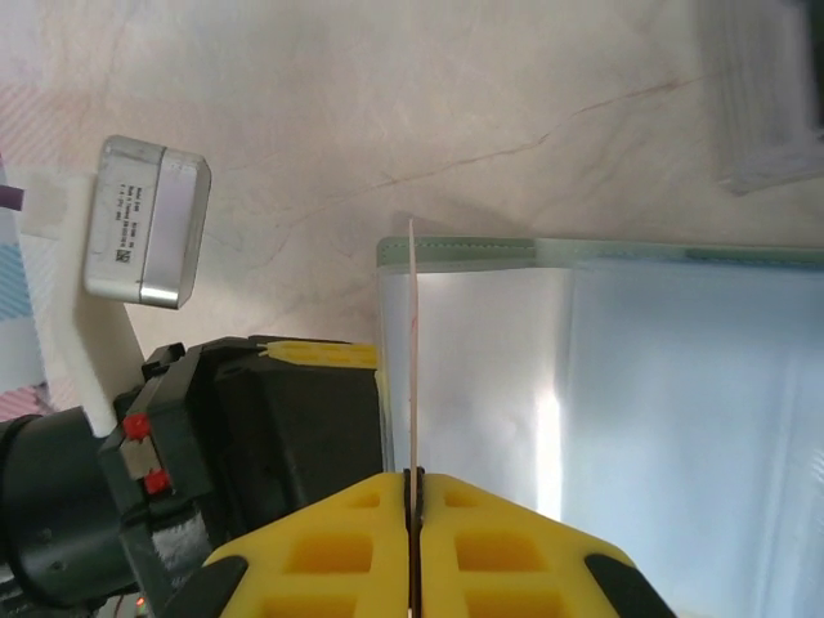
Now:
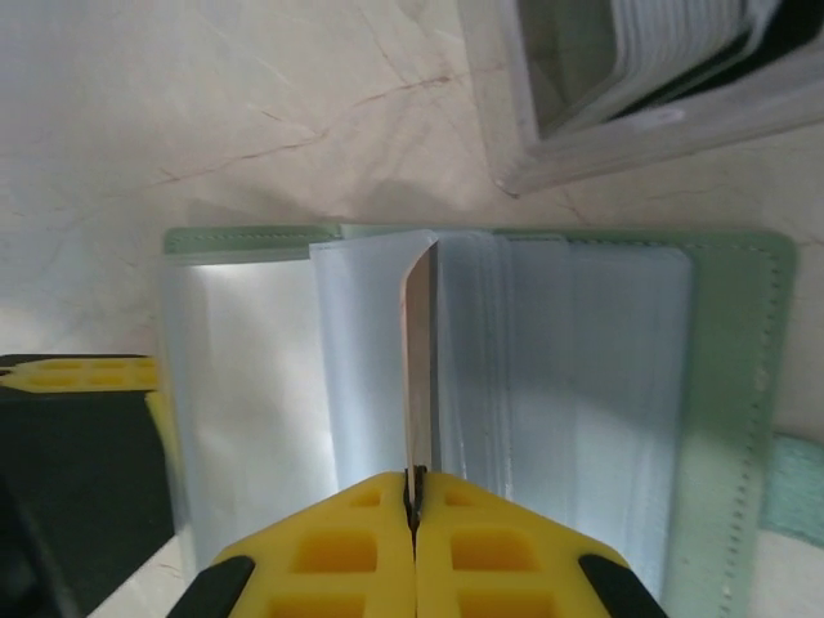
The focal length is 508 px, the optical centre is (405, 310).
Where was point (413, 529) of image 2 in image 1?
on the gripper
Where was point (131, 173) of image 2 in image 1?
[355, 176]
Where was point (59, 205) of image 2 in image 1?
[289, 204]
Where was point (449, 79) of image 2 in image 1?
[678, 85]
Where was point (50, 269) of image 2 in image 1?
[275, 258]
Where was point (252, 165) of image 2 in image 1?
[469, 168]
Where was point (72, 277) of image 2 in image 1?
[293, 265]
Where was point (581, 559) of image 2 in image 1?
on the gripper
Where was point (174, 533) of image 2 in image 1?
hidden
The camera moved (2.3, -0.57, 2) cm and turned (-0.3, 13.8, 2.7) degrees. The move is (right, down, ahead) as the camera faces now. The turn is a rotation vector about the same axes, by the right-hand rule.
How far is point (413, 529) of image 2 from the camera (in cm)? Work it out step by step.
Match in image 1: it moves with the camera, so can't triangulate
Depth: about 7.0 cm
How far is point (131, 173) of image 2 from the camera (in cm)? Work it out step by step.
Match in image 1: (355, 176)
Lens distortion: small
Corrected for the turn = (355, 176) rotated by (0.3, -13.8, -2.7) degrees = (219, 171)
Parallax in x = 219 - 131 = 88 px
Pixels from centre = 219 - 405 = -186 px
Depth = (focal length * move right - pixels from centre * move ahead) / parallax = (508 * 2.3 - (-186) * 2) / 88 = (1168.4 - (-372)) / 88 = 1540.4 / 88 = 17.5 cm
